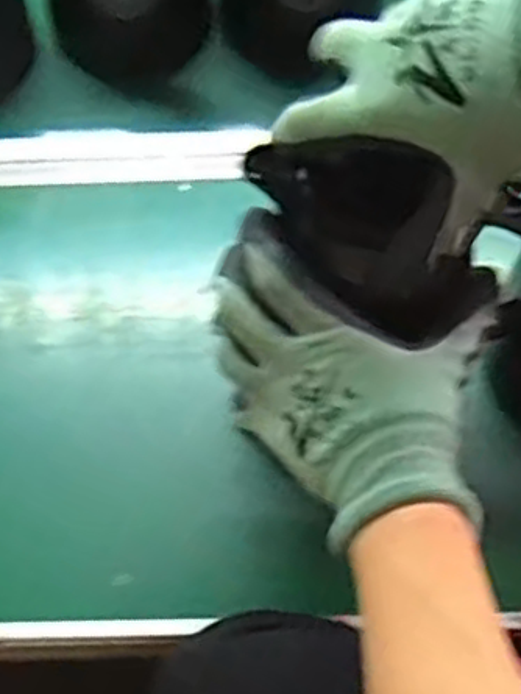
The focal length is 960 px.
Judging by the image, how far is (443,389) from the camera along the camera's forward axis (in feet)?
1.491

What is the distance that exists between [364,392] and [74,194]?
1.171ft

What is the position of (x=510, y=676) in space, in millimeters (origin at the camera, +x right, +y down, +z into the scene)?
(92, 121, 344)

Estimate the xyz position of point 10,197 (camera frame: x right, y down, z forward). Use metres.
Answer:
(-0.185, -0.107, 0.718)

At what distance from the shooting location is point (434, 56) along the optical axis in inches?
14.86

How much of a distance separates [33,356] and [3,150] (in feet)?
0.535

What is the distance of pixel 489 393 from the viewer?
0.608 metres

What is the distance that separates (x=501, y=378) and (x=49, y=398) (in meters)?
0.297

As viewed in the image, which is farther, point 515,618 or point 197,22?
point 197,22

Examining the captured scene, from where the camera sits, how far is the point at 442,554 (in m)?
0.381

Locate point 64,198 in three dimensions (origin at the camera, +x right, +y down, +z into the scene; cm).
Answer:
(-14.5, -10.6, 72.1)

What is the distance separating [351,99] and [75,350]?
1.067 ft

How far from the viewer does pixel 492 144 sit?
377 mm

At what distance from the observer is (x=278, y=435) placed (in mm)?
474

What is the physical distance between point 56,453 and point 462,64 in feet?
1.240

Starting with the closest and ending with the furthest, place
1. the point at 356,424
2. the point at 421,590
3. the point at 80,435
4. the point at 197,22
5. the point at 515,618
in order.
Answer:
the point at 421,590 < the point at 356,424 < the point at 515,618 < the point at 80,435 < the point at 197,22

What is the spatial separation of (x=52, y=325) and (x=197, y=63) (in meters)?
0.248

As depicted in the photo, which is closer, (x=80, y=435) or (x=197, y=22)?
(x=80, y=435)

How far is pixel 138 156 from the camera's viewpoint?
721 millimetres

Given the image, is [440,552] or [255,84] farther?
[255,84]

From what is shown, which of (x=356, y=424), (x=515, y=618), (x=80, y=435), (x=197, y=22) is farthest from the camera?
(x=197, y=22)

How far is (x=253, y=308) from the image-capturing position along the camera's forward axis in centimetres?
47.3

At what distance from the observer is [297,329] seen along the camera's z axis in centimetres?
46.5
